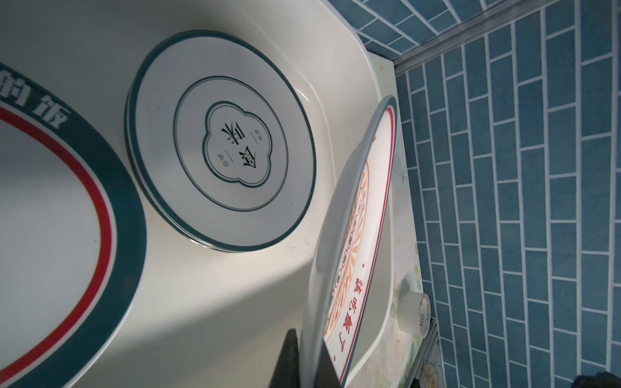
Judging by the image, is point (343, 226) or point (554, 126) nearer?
point (343, 226)

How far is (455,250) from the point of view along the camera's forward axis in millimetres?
621

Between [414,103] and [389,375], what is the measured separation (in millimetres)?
634

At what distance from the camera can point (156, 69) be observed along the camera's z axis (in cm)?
15.5

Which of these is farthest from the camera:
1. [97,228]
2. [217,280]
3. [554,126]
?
[554,126]

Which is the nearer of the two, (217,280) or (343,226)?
(343,226)

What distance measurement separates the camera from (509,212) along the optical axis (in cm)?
52.1

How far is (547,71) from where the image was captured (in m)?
0.431

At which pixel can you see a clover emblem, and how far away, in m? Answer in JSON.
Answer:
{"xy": [222, 148], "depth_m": 0.200}

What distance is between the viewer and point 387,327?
47.1cm

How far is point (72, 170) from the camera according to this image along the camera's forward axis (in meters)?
0.124

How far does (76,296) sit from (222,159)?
13.1 centimetres

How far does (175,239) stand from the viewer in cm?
18.1

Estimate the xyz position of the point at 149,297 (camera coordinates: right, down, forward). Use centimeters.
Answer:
(-11.7, 6.1, 16.7)

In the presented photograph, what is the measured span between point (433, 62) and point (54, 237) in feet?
2.396

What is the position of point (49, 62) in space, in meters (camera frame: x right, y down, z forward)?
(-0.154, -0.086, 0.133)

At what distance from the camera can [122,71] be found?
158 mm

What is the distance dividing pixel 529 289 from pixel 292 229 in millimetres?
656
